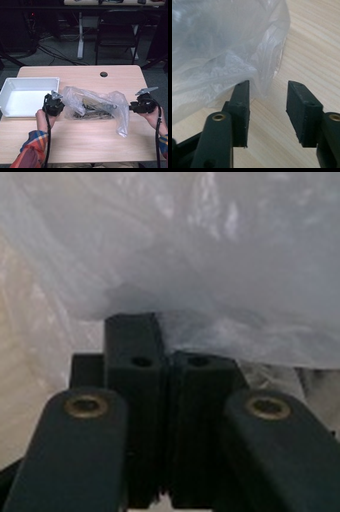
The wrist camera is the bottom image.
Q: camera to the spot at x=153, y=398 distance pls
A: The spot at x=153, y=398 sits about 8.5 centimetres away.
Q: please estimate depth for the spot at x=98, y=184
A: About 10.8 centimetres from the camera.
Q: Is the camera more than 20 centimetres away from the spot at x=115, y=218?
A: No
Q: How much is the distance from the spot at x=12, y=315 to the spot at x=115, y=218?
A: Close to 9.6 centimetres.
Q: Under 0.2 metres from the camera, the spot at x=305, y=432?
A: Yes
